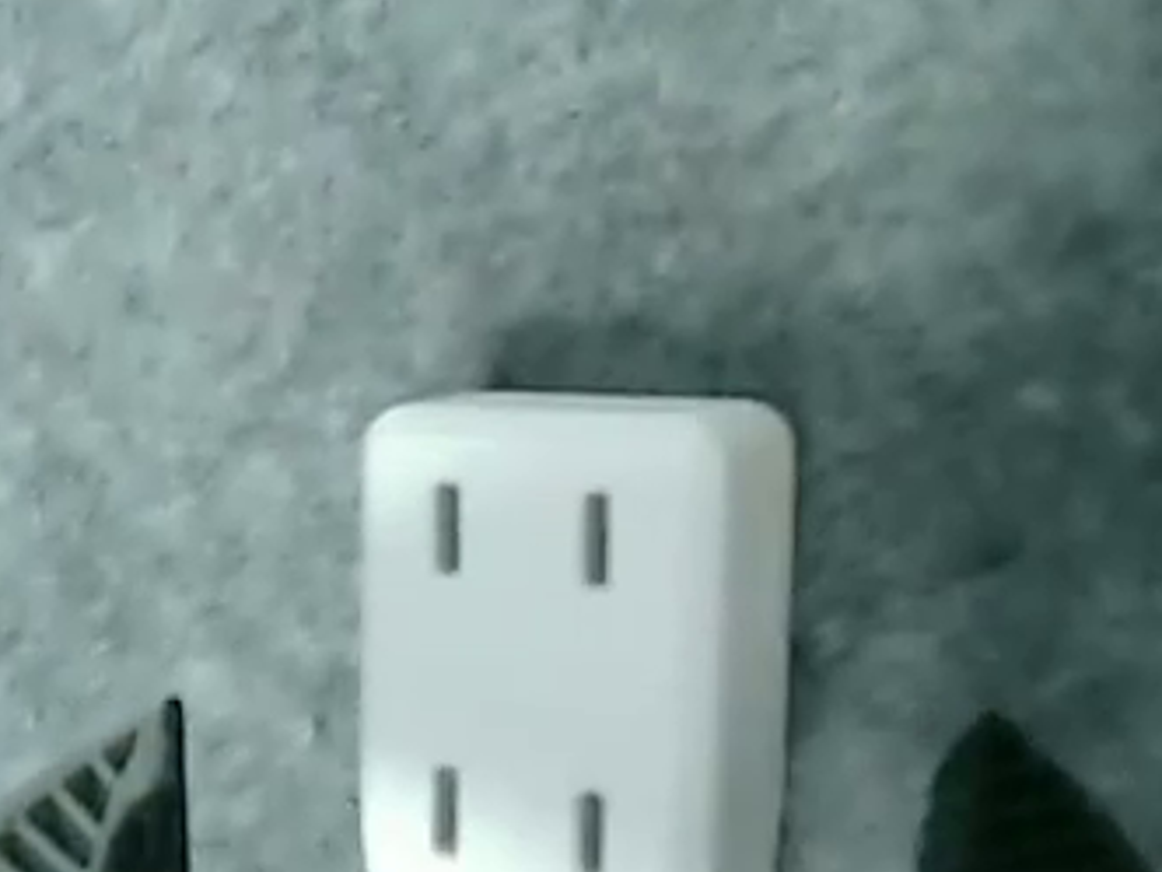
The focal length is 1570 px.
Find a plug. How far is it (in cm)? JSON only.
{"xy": [575, 555], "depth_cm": 12.7}
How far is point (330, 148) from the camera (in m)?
0.16
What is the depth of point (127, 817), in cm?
10.8
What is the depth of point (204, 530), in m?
0.17
